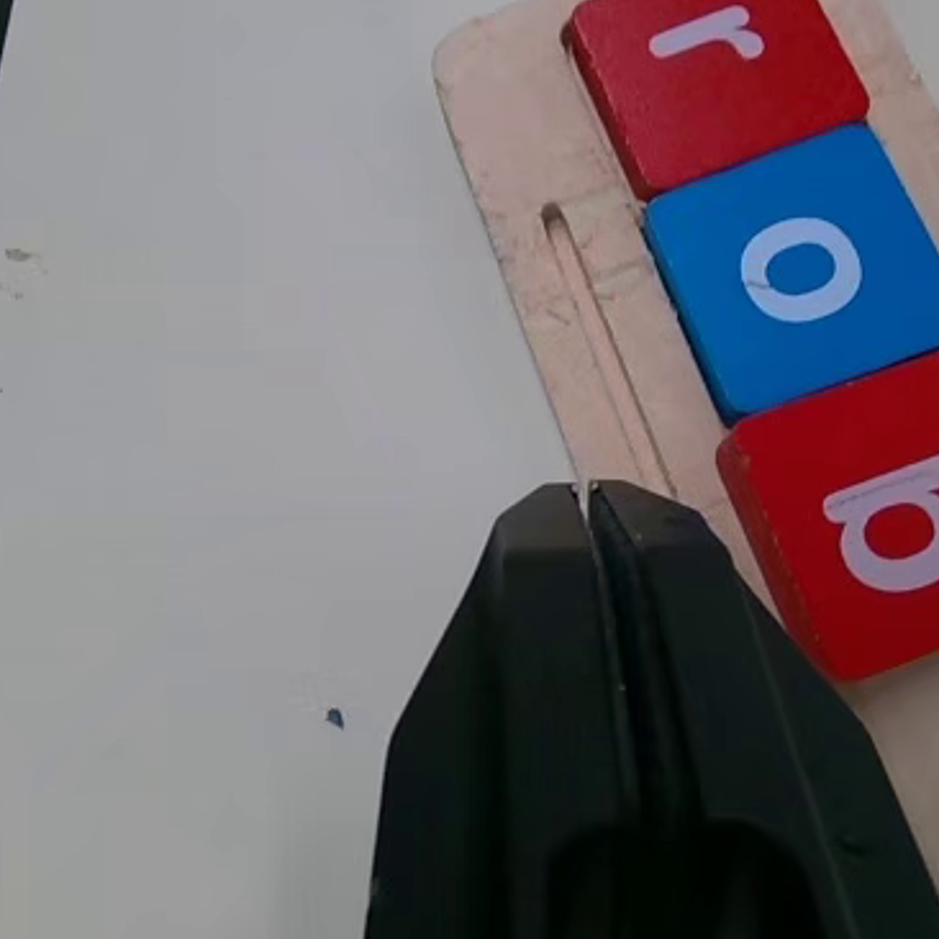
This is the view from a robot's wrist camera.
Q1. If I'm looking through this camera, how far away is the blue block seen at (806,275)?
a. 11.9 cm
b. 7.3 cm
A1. a.

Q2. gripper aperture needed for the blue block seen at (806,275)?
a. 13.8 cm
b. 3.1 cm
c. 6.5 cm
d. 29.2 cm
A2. b.

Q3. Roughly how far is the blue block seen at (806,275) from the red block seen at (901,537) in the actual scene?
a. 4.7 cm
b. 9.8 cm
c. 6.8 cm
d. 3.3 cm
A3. d.

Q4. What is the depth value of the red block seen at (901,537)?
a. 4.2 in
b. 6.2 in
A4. a.

